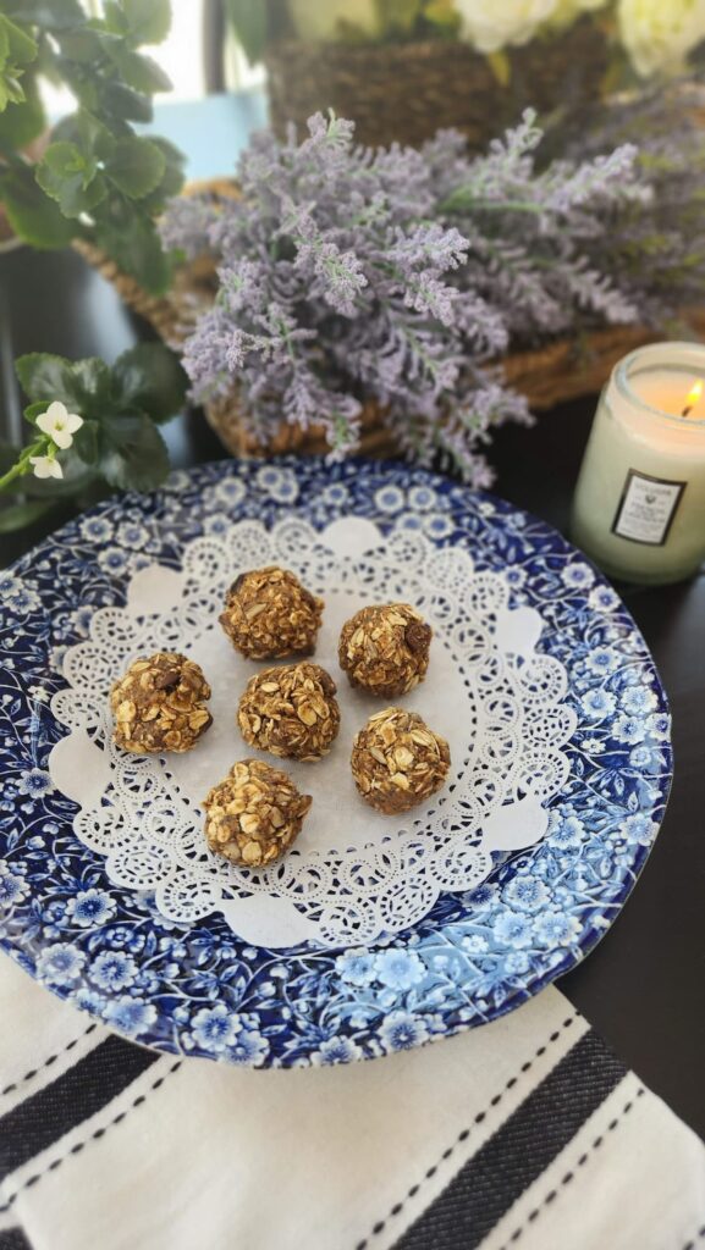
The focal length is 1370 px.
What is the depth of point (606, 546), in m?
0.67
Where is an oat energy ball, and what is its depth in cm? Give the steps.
Location: (254, 814)
Edges: (224, 855), (285, 773)
Size in pixels = √((285 − 224)² + (855 − 773)²) = 102 px
True size ≈ 4.0 cm
Depth = focal length × true size ÷ size in pixels = 1370 × 4.0 ÷ 102 = 53.7 cm
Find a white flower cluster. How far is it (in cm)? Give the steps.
Location: (58, 436)
Edges: (44, 476), (64, 404)
Size in pixels = √((64 − 44)² + (476 − 404)²) = 75 px
True size ≈ 3.2 cm
Depth = focal length × true size ÷ size in pixels = 1370 × 3.2 ÷ 75 = 58.5 cm
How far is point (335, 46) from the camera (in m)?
0.72
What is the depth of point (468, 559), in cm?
66.0
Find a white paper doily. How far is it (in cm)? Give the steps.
Location: (340, 829)
Edges: (50, 769), (568, 709)
Size in pixels = √((568 − 50)² + (769 − 709)²) = 521 px
True size ≈ 22.3 cm
Depth = focal length × true size ÷ size in pixels = 1370 × 22.3 ÷ 521 = 58.6 cm
